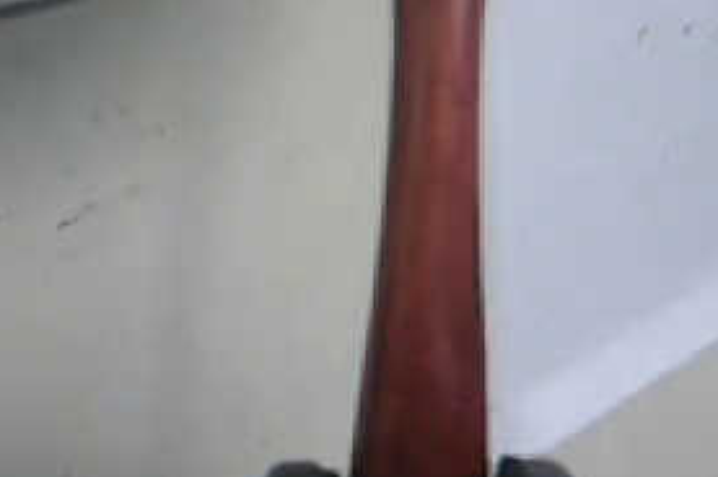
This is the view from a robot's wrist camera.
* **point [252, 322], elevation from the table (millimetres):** 0
